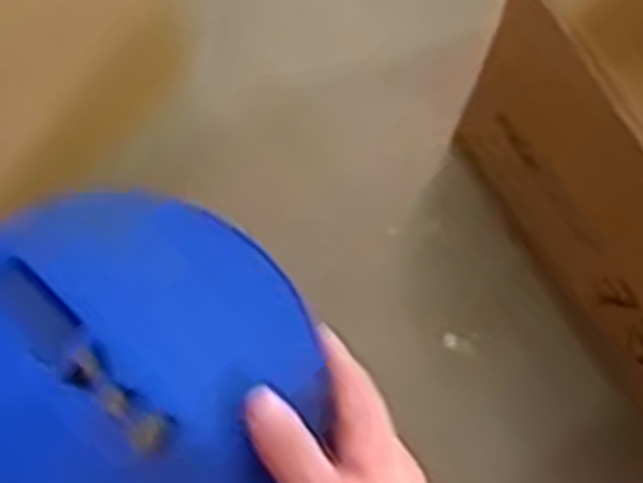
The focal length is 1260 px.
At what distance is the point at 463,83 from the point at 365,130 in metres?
0.125

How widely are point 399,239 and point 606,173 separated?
26.7 cm

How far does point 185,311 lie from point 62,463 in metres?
0.081

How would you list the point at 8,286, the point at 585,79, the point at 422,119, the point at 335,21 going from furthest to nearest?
1. the point at 335,21
2. the point at 422,119
3. the point at 585,79
4. the point at 8,286

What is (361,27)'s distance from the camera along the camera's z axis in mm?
2094

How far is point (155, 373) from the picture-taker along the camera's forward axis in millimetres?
528

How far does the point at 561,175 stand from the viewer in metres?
1.379

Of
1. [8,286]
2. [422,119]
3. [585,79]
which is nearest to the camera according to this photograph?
[8,286]

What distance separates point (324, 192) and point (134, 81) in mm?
267

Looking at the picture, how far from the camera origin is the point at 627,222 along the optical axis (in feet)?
4.458

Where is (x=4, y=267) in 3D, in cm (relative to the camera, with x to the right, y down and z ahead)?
(-13.1, 1.1, 51.3)

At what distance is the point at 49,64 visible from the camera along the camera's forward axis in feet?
3.995

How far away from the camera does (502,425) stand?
1.481 metres

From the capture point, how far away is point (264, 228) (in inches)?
59.38

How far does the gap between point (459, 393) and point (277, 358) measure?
0.992m

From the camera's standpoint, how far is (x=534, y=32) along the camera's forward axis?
1.330 metres

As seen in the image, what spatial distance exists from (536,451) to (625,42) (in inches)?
20.89

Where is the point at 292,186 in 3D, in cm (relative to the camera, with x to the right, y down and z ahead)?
(-3.5, -6.5, 150.7)

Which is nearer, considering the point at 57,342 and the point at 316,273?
the point at 57,342

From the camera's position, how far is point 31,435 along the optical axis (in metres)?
0.515

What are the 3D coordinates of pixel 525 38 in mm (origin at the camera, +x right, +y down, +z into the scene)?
(212, -212, 1336)

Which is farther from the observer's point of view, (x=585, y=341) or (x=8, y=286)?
(x=585, y=341)

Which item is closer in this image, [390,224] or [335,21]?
[390,224]
